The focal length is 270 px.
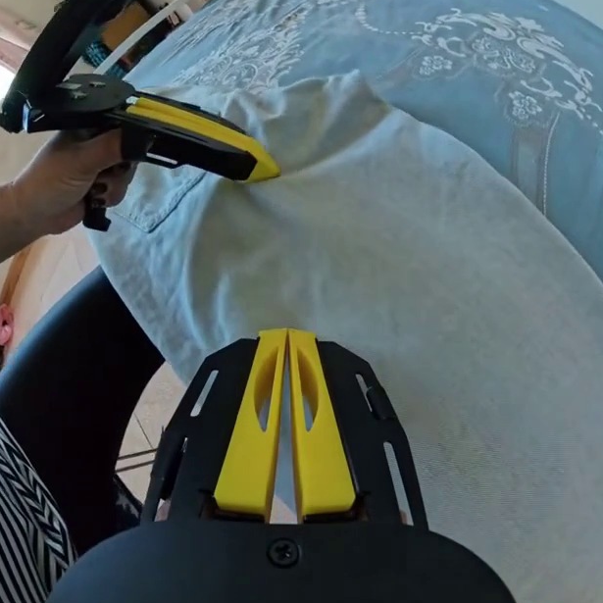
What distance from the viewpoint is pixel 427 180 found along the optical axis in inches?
10.25

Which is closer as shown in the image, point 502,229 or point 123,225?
point 502,229

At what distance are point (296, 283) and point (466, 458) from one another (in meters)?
0.222

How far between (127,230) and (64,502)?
439mm

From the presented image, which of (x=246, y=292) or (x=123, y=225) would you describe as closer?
(x=246, y=292)

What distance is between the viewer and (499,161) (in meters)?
0.262

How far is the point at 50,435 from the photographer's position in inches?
10.45

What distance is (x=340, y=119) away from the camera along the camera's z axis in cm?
31.1

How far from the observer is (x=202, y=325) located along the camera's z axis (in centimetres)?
30.6

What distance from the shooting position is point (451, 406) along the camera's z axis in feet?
0.642

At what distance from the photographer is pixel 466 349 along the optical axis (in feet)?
0.677

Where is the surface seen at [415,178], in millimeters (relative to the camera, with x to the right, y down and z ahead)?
(119, -131, 265)

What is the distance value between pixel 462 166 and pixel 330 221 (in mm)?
157

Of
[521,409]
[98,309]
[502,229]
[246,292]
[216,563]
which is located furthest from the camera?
[98,309]

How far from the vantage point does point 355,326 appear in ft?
0.792

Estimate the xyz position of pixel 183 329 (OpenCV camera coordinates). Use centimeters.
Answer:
(-14.4, 3.2, 31.6)

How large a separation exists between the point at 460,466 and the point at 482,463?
20 millimetres

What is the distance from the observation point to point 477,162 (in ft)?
0.803

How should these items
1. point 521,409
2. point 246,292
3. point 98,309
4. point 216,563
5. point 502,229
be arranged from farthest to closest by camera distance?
point 98,309, point 246,292, point 502,229, point 521,409, point 216,563

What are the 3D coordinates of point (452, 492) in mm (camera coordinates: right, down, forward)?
(128, 150, 170)

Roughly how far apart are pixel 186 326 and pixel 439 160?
1.138ft

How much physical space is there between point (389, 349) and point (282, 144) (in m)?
0.277

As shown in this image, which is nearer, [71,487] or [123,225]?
[71,487]
